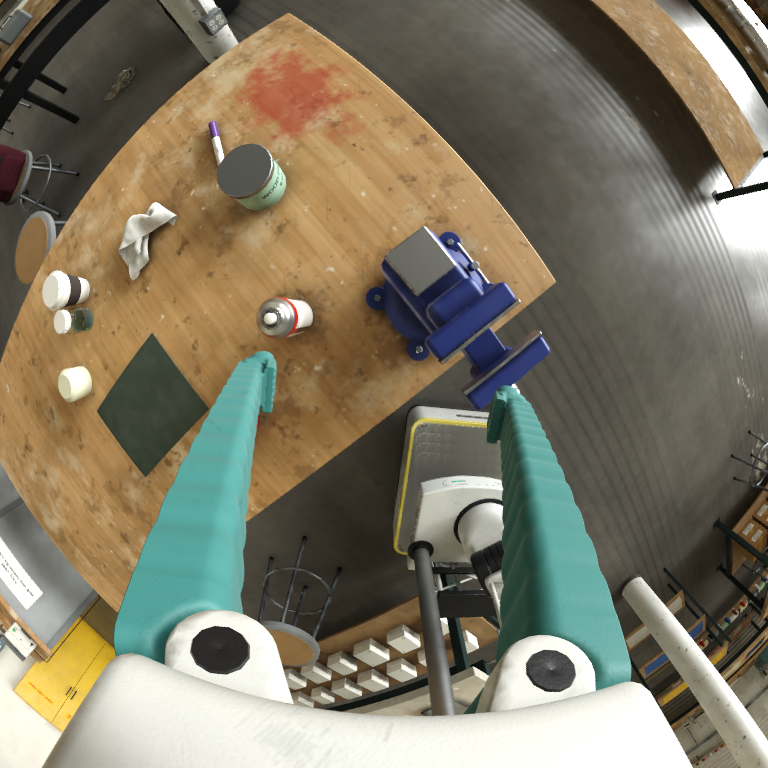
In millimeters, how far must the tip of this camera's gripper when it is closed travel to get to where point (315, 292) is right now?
394

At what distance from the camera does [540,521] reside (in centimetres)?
9.6

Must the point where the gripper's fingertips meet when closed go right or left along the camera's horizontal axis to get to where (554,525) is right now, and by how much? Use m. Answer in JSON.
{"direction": "right", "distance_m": 0.054}

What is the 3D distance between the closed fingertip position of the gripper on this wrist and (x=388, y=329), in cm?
35.8

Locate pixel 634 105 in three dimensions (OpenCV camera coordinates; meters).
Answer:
(1.516, -1.685, 1.194)

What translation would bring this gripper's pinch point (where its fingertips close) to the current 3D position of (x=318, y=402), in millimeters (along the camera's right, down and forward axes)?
(-129, 28, 369)

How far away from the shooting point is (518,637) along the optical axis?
60 millimetres

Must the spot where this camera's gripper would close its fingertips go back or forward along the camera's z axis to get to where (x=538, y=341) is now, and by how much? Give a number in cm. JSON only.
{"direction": "forward", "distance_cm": 17.2}

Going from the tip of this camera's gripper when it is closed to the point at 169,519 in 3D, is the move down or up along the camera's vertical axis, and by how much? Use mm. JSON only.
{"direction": "down", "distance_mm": 25}

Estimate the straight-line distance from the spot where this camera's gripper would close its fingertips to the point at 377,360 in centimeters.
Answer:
35.7

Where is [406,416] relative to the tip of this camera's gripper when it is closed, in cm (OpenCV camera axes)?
(9.8, 13.2, 118.8)

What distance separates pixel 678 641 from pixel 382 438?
2.352 meters

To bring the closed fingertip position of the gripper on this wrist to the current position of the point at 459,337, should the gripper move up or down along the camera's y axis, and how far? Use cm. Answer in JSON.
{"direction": "up", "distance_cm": 7.4}

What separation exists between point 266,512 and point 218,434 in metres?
1.788

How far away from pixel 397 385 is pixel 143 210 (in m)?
0.702

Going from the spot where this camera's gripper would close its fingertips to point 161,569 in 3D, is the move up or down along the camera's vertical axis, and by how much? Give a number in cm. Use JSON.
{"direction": "down", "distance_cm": 2.9}

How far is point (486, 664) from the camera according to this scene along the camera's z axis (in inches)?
40.09

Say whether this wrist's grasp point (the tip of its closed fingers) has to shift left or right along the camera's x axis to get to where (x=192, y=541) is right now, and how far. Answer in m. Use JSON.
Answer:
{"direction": "left", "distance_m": 0.043}

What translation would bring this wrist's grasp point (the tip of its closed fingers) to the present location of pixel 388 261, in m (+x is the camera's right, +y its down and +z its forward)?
(0.007, -0.191, 0.188)

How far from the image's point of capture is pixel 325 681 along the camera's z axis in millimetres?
1658
